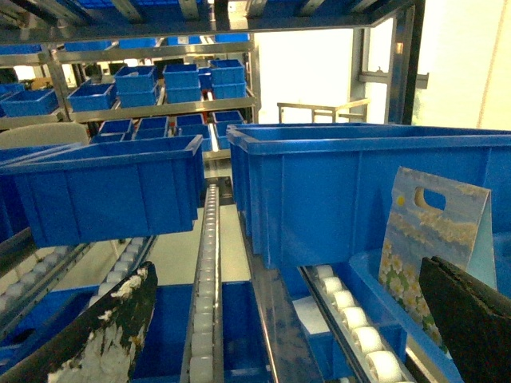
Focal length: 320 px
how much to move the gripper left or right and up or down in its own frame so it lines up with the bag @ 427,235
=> 14.8 cm to the right / 11.8 cm down
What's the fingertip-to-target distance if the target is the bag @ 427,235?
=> 25.6 cm
